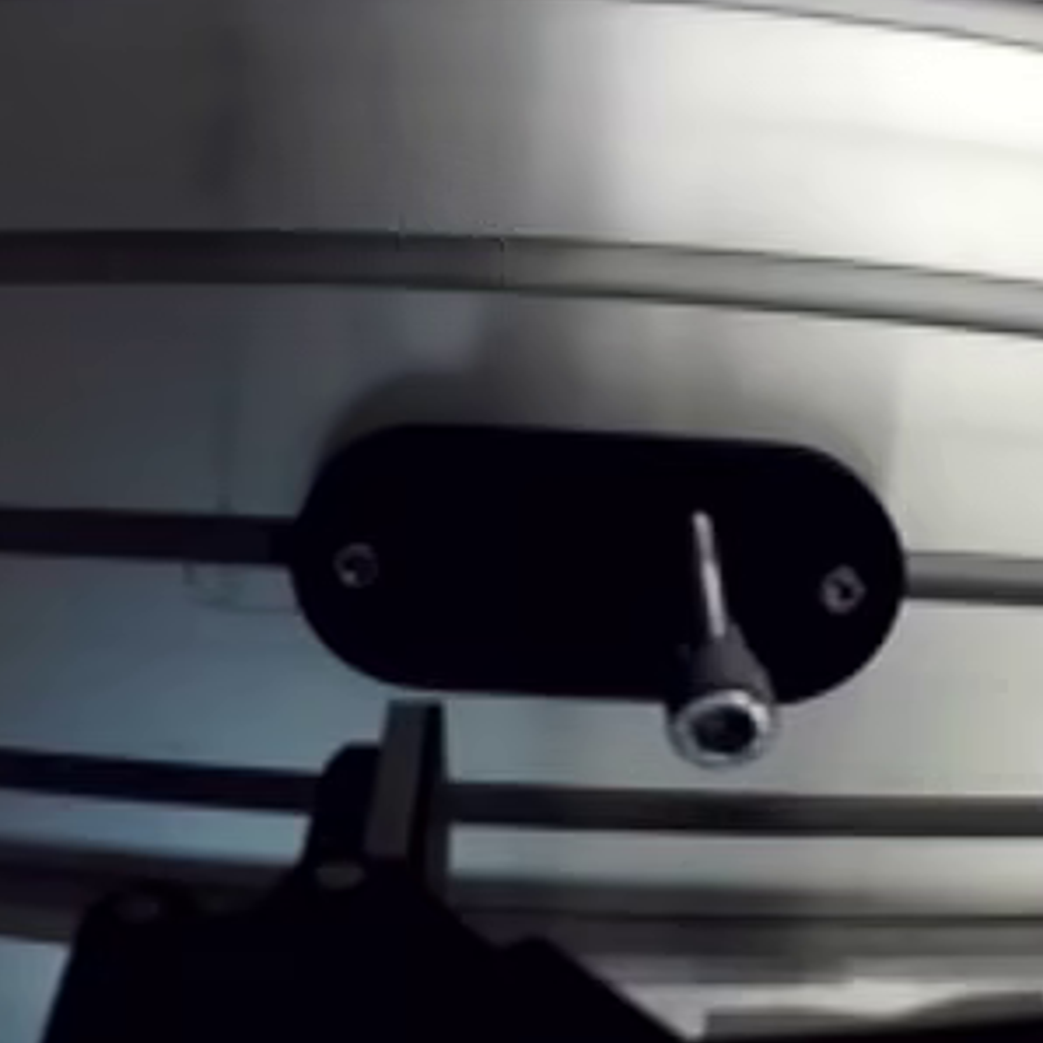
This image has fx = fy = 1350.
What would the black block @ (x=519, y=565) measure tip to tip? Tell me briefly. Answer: Based on the photo, the length of the black block @ (x=519, y=565) is estimated at 106mm.
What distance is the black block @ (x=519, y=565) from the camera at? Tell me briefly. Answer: The distance between the lens and the black block @ (x=519, y=565) is 219mm.
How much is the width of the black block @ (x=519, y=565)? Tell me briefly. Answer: The span of the black block @ (x=519, y=565) from edge to edge is 45mm.
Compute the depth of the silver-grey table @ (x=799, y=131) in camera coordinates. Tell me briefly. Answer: Relative to the camera, the silver-grey table @ (x=799, y=131) sits at a depth of 207mm.
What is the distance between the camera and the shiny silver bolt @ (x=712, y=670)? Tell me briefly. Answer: The shiny silver bolt @ (x=712, y=670) lies at roughly 188mm from the camera.
